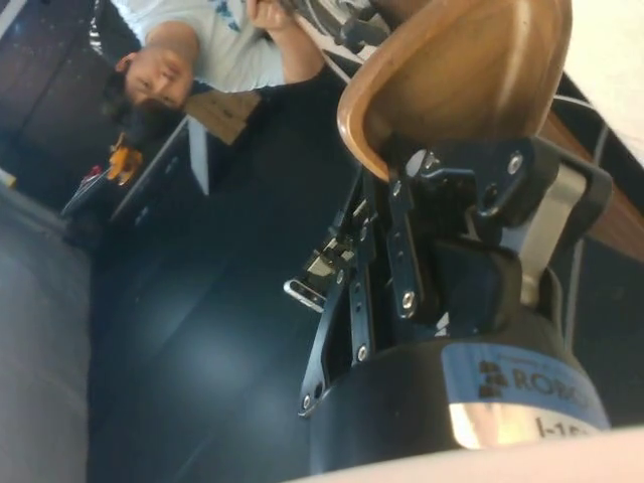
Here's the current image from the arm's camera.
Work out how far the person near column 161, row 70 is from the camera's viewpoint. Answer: Roughly 58.5 in.
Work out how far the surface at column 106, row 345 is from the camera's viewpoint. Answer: Roughly 120.9 in.
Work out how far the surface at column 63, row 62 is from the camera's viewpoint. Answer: Roughly 143.4 in.
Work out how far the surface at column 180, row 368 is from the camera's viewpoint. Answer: Roughly 97.3 in.
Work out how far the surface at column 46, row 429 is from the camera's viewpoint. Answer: Roughly 99.6 in.
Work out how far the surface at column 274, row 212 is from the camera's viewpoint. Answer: Roughly 103.9 in.
